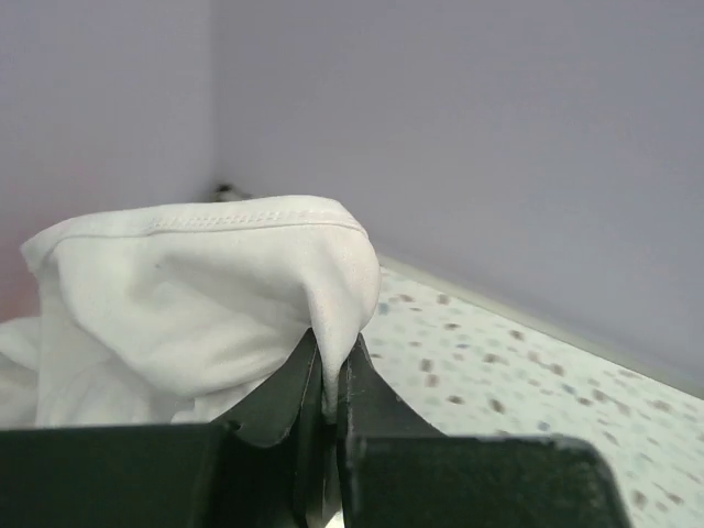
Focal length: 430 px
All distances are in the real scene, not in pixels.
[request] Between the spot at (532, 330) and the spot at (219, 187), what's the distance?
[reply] Roughly 0.56 meters.
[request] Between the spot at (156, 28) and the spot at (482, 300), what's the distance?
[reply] Roughly 0.57 meters.
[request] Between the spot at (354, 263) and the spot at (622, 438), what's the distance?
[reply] Roughly 0.67 meters.
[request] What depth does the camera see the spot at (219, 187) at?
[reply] Roughly 0.71 meters.
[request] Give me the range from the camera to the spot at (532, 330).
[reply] Roughly 0.68 meters.
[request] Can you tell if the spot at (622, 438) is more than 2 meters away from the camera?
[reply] No.
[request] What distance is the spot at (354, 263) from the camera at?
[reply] Roughly 0.13 meters.
